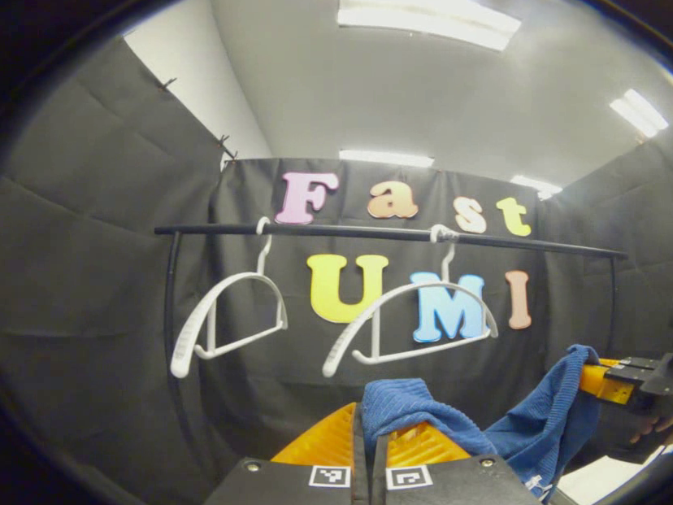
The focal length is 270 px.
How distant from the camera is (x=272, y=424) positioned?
2.465 ft

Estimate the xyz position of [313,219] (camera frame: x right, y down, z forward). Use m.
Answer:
(-0.107, -0.173, 1.176)

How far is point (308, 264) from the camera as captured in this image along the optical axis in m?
1.047

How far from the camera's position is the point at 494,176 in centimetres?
281.5

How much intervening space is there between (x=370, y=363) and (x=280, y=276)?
0.839 metres

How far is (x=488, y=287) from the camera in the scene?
928 mm

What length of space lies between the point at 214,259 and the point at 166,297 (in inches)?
27.81

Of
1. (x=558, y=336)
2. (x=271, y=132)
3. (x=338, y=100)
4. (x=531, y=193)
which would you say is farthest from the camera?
(x=271, y=132)

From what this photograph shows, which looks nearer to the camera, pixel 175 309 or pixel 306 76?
pixel 175 309

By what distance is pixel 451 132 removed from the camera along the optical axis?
2343 millimetres

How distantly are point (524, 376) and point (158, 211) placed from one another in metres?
1.694

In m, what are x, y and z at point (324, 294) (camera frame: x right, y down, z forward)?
(-0.047, 0.183, 0.984)

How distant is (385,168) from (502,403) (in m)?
1.380

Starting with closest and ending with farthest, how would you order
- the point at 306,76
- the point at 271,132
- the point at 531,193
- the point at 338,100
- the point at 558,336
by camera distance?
the point at 558,336, the point at 531,193, the point at 306,76, the point at 338,100, the point at 271,132

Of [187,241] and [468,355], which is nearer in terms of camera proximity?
[468,355]

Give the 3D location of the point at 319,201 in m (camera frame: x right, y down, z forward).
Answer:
(-0.084, -0.273, 1.199)

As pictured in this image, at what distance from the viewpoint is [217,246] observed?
106.1 cm

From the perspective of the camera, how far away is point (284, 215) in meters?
1.170

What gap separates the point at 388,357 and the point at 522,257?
107.3 cm

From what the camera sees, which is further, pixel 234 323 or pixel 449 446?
pixel 234 323

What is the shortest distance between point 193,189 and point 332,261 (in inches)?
29.98

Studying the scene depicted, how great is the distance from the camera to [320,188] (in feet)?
4.042

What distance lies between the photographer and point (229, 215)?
3.785 ft
